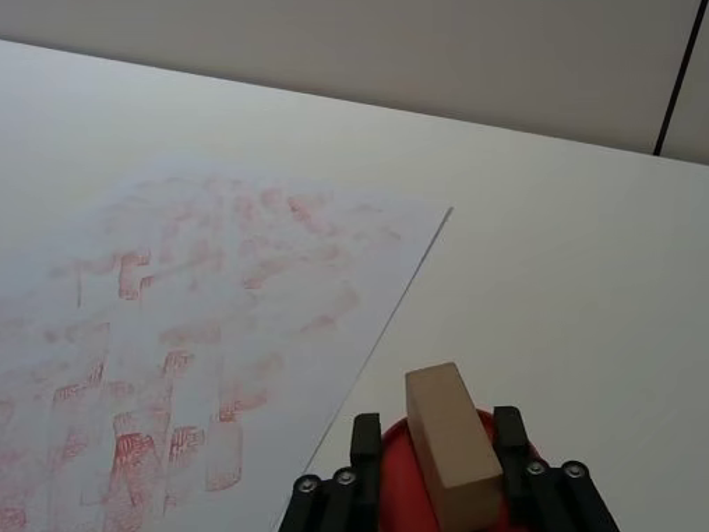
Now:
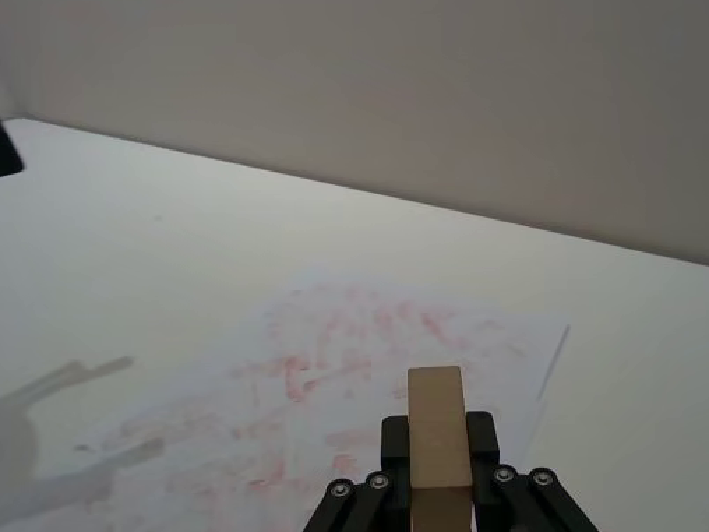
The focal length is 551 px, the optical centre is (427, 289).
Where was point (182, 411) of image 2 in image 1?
out of view
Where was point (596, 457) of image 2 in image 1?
[470, 337]
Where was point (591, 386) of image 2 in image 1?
[470, 266]
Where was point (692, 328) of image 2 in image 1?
[584, 206]
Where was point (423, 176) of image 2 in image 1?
[301, 59]
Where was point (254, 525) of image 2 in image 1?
[59, 434]
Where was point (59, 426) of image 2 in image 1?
out of view
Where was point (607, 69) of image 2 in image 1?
out of view
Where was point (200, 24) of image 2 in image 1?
out of view
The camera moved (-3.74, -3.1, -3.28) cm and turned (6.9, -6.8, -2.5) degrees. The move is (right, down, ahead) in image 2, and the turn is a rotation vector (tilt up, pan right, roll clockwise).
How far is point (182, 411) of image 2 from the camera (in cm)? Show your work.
In image 1: out of view, so can't triangulate
Estimated depth ≈ 29.4 cm
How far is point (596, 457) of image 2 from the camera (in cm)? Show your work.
In image 1: (470, 337)
Lens distortion: small
Without the rotation = (470, 337) rotated by (-6.9, 6.8, 2.5) degrees = (534, 410)
Disparity in x = 534 - 596 = -62 px
Pixels from centre = 534 - 427 = 107 px
Depth = (focal length × move right - pixels from centre × move ahead) / disparity = (551 × (-3.74) - 107 × (-3.28)) / (-62) = (-2060.74 - (-350.96)) / (-62) = -1709.78 / (-62) = 27.6 cm
